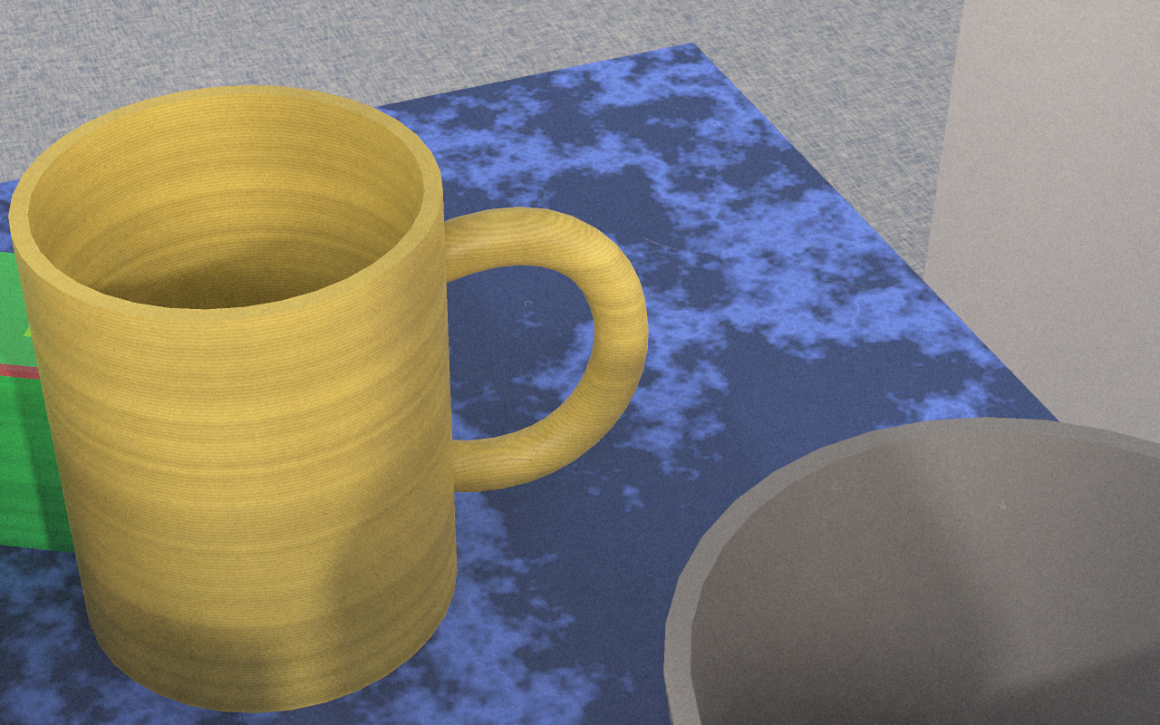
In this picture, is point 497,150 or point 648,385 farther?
point 497,150

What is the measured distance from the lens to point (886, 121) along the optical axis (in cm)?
185.0

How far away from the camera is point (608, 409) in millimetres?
358

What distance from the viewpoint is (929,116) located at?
1859 millimetres

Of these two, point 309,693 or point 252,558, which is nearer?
point 252,558

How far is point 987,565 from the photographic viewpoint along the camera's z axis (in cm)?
26.4

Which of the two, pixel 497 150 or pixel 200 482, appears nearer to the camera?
pixel 200 482

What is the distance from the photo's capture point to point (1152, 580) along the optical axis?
10.15 inches

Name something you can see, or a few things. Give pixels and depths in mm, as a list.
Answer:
- mug [287,416]: 306 mm

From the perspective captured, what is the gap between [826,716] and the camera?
270 mm

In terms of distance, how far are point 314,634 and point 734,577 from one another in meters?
0.12

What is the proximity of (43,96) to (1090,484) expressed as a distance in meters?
1.74

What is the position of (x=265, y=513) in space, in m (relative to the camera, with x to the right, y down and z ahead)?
(-0.051, 0.024, 0.316)

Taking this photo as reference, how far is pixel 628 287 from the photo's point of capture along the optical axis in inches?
13.50

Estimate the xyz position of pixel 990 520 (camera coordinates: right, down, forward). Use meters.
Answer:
(0.054, 0.021, 0.261)

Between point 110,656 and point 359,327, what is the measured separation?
92 millimetres

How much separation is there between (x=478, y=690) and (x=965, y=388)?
133mm

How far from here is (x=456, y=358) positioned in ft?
1.39
